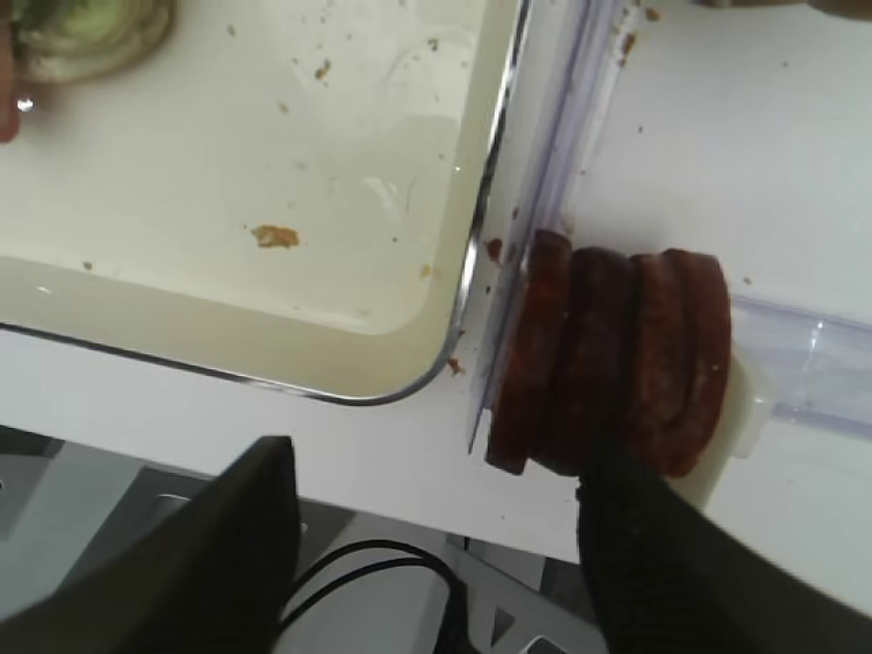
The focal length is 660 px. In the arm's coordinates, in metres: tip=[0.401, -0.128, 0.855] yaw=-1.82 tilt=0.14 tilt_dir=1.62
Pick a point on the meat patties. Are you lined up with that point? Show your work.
Meat patties: at (613, 360)
Spot straight below the gripper: (477, 298)
Error right in the picture ≈ 0.033 m
Error up in the picture ≈ 0.013 m (measured in the arm's xy plane; from this camera angle, the point appears below the landing spot)
Picture right, in the arm's axes = (cos(yaw), sin(yaw)) = (cos(-1.82), sin(-1.82)) = (-0.247, -0.969)
Picture up, in the arm's axes = (-sin(yaw), cos(yaw)) = (0.969, -0.247)
Move = error right · picture right + error up · picture up = 0.033 · (-0.247, -0.969) + 0.013 · (0.969, -0.247) = (0.004, -0.035) m
Goal = tip + move = (0.401, -0.128) + (0.004, -0.035) = (0.405, -0.163) m
Length of the move = √(0.004² + (-0.035)²) = 0.035 m
Lined up (within 0.02 m)? 0.035 ≥ 0.02, so no
